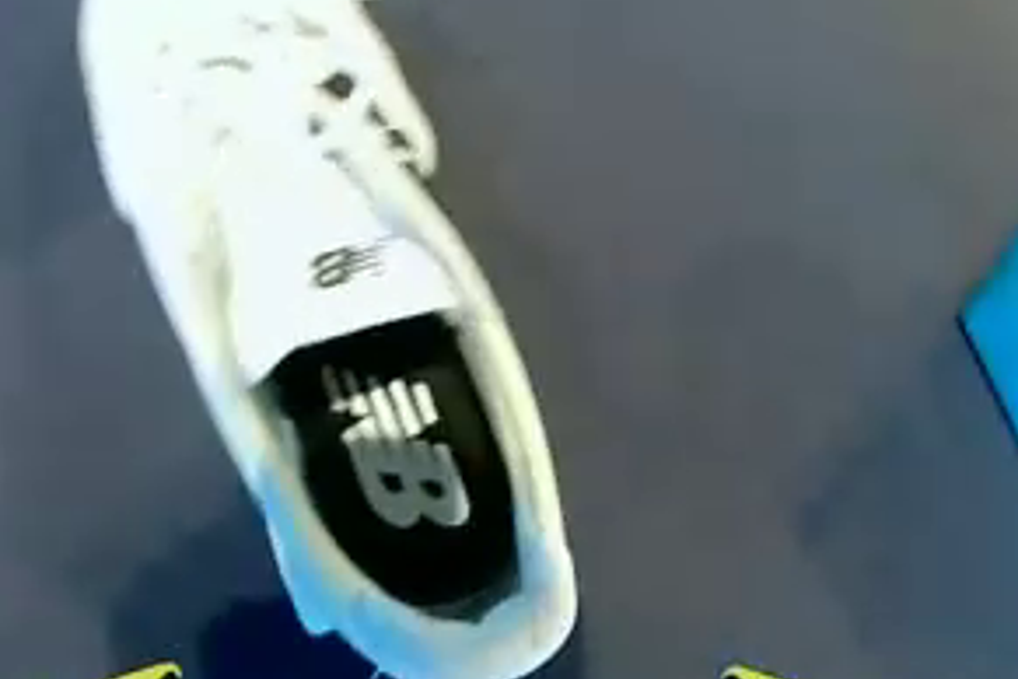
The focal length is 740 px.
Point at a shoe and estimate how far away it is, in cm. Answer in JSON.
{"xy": [320, 302], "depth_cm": 15.7}
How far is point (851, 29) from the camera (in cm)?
30.8
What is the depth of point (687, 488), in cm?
27.7
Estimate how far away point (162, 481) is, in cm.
25.1
